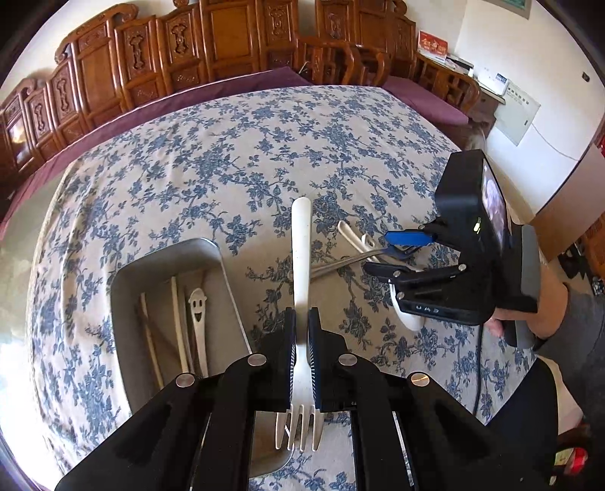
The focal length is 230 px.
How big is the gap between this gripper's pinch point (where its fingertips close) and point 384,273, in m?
0.123

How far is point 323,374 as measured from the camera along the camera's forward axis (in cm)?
7.6

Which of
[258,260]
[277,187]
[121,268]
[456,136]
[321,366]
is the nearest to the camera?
[321,366]

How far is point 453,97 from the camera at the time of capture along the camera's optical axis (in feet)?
2.900

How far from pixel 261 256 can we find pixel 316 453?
0.215m

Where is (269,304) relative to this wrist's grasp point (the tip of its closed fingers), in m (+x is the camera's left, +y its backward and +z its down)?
(0.033, -0.098, 0.013)

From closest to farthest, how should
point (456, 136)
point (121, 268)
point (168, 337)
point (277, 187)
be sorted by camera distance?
point (121, 268), point (168, 337), point (277, 187), point (456, 136)

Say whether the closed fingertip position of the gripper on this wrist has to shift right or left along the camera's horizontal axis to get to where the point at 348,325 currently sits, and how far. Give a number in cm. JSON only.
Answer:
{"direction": "right", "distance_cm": 4.7}

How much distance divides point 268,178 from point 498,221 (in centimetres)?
28.7

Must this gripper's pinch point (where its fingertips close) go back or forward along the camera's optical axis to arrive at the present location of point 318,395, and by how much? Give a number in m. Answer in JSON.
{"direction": "back", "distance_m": 0.062}

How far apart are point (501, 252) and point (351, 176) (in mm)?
258

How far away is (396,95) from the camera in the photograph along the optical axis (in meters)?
0.758

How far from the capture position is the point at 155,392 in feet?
0.538

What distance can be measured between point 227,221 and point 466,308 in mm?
268

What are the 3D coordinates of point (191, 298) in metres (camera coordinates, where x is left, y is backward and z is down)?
(0.113, -0.217, 0.043)

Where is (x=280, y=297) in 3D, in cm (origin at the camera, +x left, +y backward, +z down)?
(2.3, -23.4, 4.1)

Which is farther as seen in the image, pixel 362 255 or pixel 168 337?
pixel 362 255

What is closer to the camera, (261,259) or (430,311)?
(430,311)

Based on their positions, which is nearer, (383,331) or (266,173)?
(383,331)

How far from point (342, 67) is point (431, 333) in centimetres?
89.4

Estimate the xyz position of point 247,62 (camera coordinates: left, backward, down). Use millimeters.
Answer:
(273, -826, -967)

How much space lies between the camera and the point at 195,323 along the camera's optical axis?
20.4 cm

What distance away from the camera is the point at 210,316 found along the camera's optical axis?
0.708 feet

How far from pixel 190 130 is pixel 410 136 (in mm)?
470

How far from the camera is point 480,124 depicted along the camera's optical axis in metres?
1.078

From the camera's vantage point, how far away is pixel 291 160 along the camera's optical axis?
0.339 metres

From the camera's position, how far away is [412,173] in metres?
0.351
